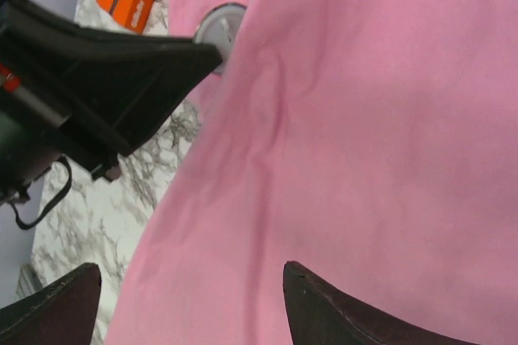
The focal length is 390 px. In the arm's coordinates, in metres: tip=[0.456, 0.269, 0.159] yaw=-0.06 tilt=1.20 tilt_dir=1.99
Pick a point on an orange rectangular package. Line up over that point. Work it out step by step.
Orange rectangular package: pixel (128, 0)
Going straight down, the gripper lands at: (364, 264)
Offset right in the image ≈ -0.242 m
Offset up in the image ≈ 0.294 m
Image right, in the arm's axes = (cos(yaw), sin(yaw)) = (cos(-0.06), sin(-0.06)) = (0.998, -0.060)
Image up, in the arm's axes = (-sin(yaw), cos(yaw)) = (0.060, 0.998)
Move = offset right * image right + offset up * image up = -0.242 * (0.998, -0.060) + 0.294 * (0.060, 0.998) = (-0.224, 0.308) m
Goal = tip + move = (0.456, 0.269) + (-0.224, 0.308) = (0.232, 0.577) m
Length of the move = sqrt((-0.224)^2 + 0.308^2) = 0.381 m
Lined up already (within 0.02 m)? 0.381 >= 0.02, so no
